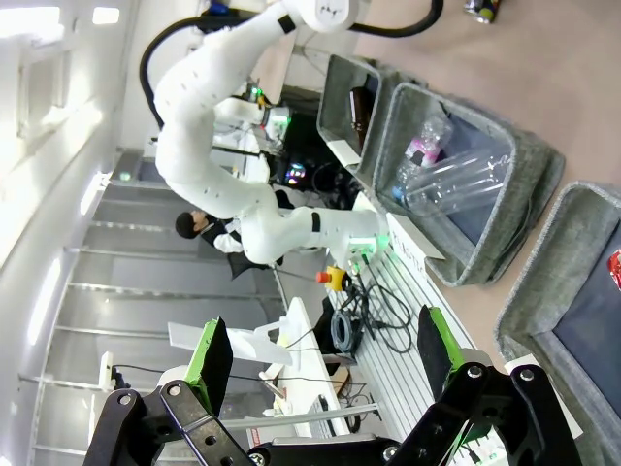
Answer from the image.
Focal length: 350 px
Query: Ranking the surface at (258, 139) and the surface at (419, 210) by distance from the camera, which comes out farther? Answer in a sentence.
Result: The farther one is the surface at (258, 139).
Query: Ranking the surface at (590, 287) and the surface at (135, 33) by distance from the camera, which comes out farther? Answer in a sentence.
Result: The farther one is the surface at (135, 33).
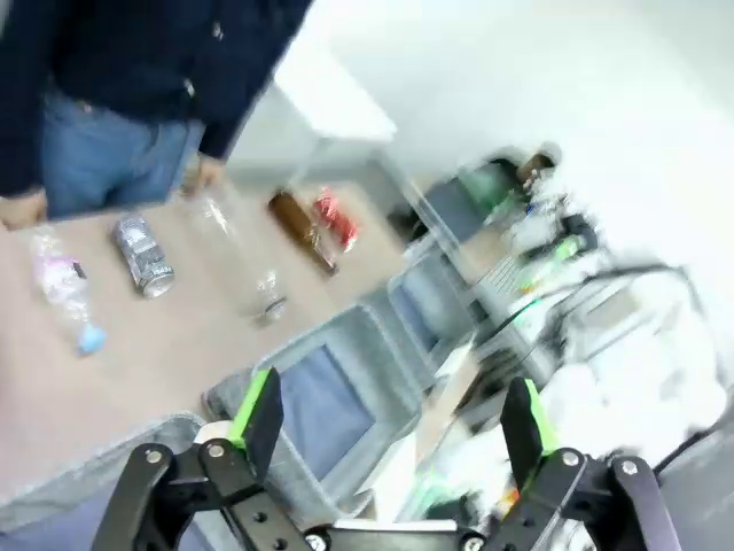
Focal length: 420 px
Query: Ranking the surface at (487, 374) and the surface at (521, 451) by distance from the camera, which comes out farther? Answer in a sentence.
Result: The farther one is the surface at (487, 374).
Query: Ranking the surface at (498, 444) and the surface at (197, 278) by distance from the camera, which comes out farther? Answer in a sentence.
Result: The farther one is the surface at (498, 444).
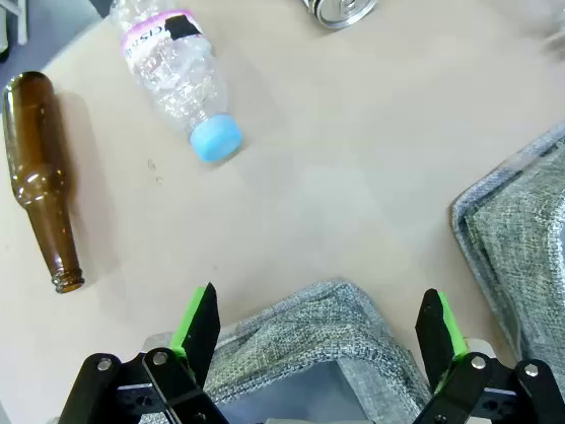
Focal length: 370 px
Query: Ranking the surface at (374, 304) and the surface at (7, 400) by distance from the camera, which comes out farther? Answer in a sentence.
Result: The farther one is the surface at (7, 400).
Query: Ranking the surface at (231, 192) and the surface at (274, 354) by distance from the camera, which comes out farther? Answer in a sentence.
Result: The farther one is the surface at (231, 192).
